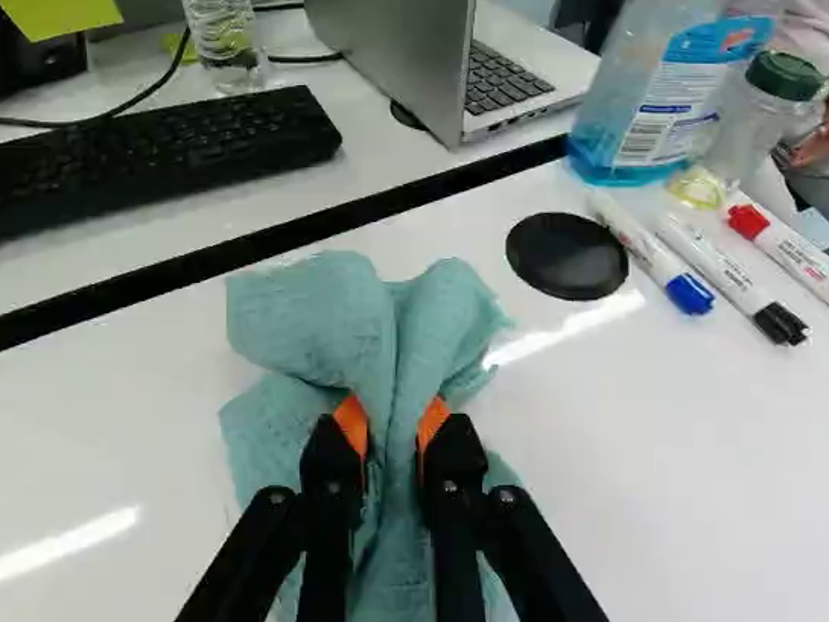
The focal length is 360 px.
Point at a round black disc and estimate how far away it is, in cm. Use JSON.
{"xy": [568, 254], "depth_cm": 27.2}
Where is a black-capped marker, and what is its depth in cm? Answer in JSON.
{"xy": [720, 271], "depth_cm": 24.9}
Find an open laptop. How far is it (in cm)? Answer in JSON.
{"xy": [394, 40], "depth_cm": 31.7}
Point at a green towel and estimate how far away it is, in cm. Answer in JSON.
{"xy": [303, 320], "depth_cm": 17.9}
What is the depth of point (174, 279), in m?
0.272
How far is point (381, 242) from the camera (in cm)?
28.2
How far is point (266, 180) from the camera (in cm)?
31.2
